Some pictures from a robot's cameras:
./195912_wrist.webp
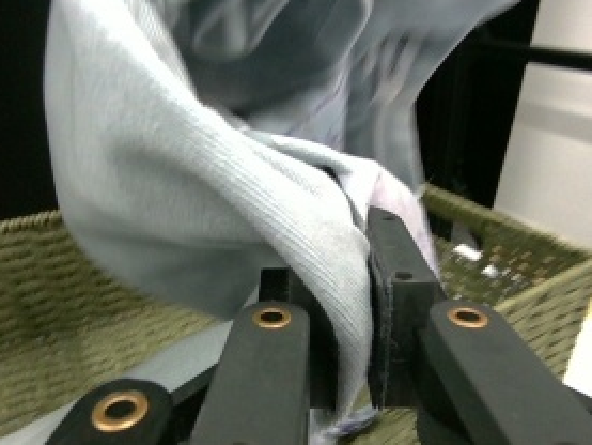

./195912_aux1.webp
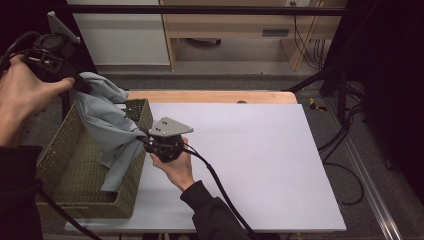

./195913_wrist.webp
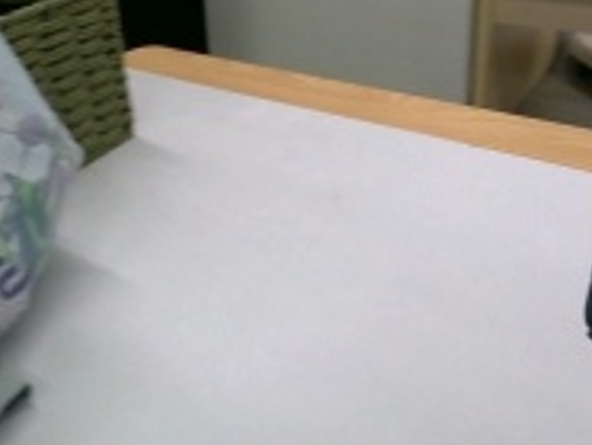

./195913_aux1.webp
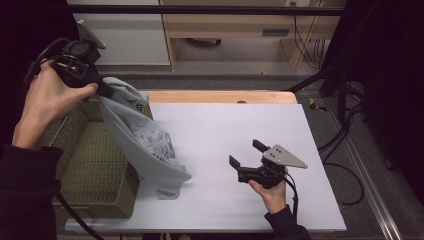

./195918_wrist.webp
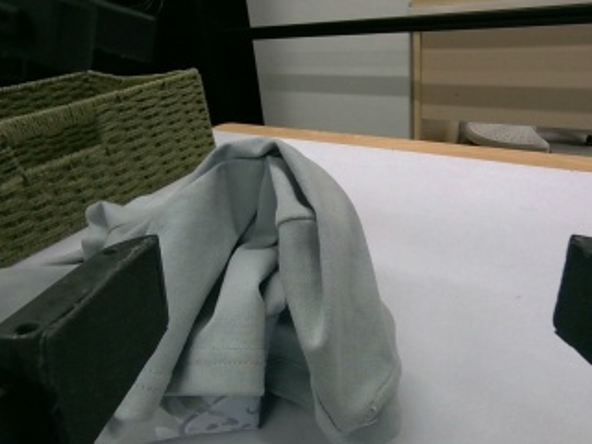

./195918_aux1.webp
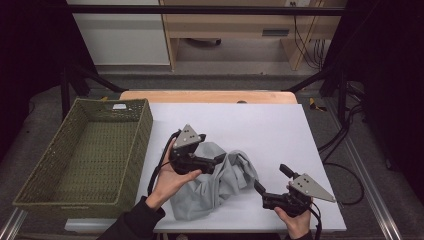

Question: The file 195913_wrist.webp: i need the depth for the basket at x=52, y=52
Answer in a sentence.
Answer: The basket at x=52, y=52 has a depth from the camera of 42.1 cm.

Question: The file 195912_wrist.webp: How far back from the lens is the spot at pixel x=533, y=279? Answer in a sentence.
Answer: The camera sees the spot at pixel x=533, y=279 at a depth of 32.0 cm.

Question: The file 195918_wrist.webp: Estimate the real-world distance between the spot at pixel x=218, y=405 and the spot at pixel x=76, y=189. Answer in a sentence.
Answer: The real-world distance between the spot at pixel x=218, y=405 and the spot at pixel x=76, y=189 is approximately 30.9 cm.

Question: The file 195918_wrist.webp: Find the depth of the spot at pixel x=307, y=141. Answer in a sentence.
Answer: Relative to the camera, the spot at pixel x=307, y=141 sits at a depth of 57.9 cm.

